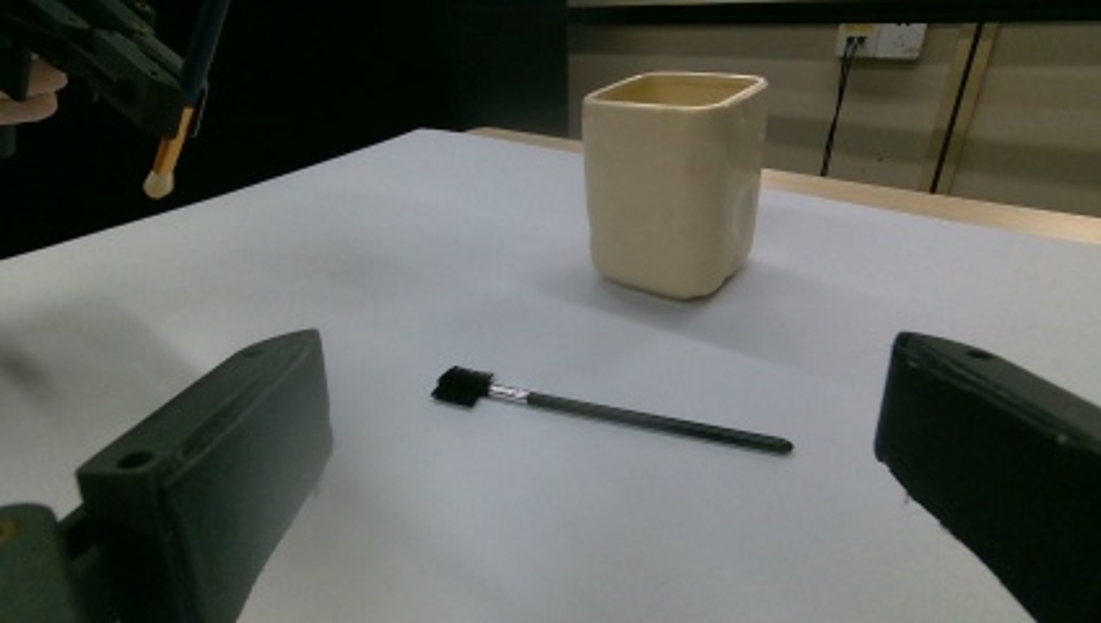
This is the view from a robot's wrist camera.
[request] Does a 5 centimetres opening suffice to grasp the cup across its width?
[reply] no
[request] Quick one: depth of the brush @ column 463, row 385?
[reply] Estimated at 27.6 centimetres.
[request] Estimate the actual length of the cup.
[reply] It's about 13.5 centimetres long.
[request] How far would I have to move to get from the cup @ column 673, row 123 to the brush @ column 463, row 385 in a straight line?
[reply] Roughly 16.2 centimetres.
